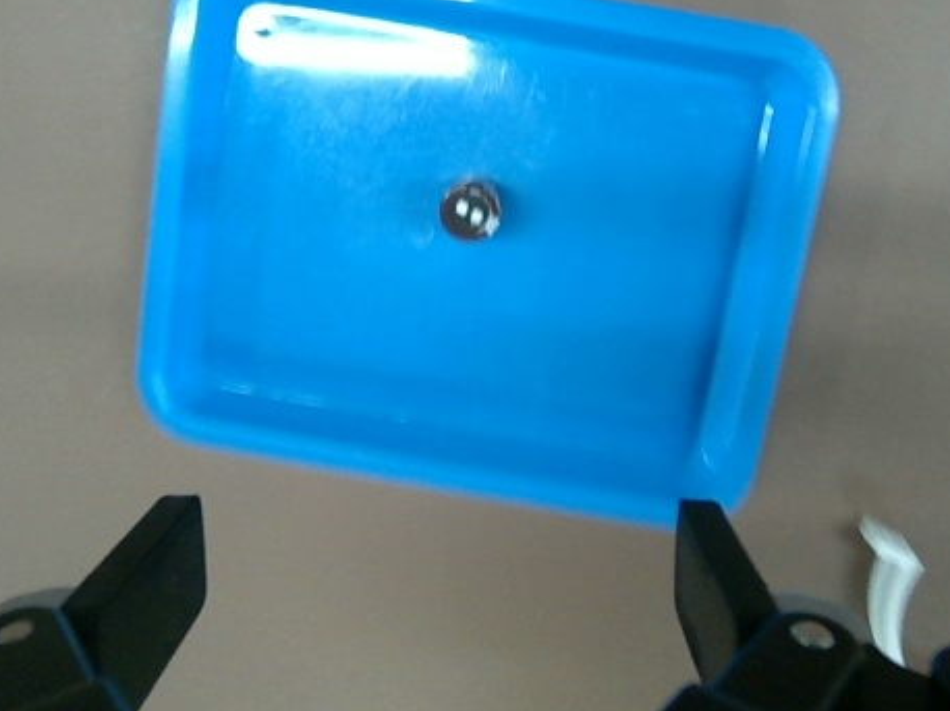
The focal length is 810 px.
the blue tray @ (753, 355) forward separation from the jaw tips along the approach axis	0.254 m
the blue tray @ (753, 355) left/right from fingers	right 0.148 m
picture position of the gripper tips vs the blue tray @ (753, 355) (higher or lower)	lower
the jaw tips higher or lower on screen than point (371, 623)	higher
